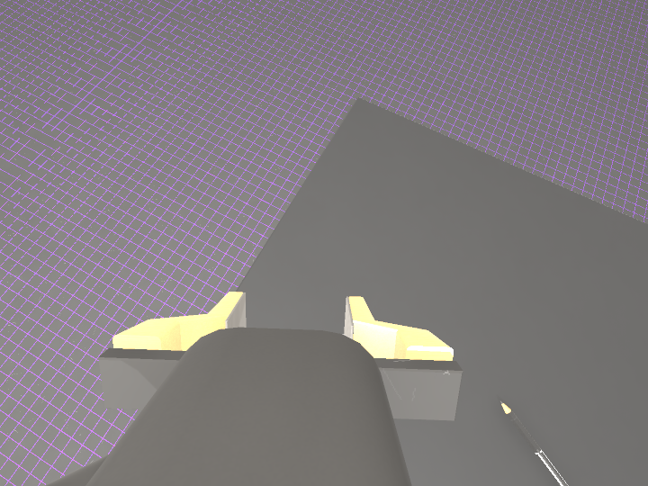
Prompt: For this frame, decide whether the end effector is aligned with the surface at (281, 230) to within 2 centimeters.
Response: No

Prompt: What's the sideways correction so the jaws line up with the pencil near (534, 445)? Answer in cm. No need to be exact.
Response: 21 centimeters right, approximately.

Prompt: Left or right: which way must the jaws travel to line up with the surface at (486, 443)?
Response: Right for the surface at (486, 443).

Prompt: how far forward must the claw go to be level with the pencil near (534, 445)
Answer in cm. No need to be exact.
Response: It's 12 centimeters.

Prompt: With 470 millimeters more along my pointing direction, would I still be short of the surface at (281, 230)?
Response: No

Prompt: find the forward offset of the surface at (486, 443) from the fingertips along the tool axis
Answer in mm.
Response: It's 125 millimeters.

